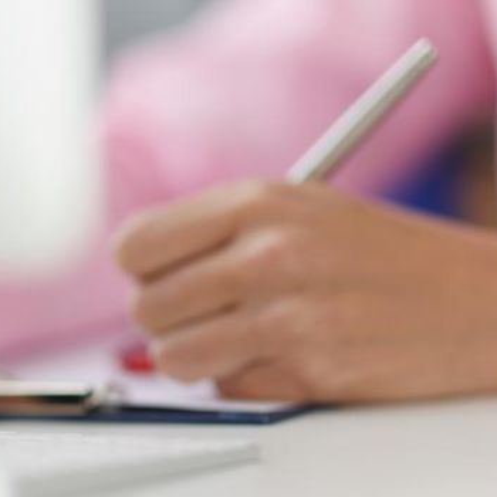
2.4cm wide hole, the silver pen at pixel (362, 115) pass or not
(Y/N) Y.
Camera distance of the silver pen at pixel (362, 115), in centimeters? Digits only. 73.5
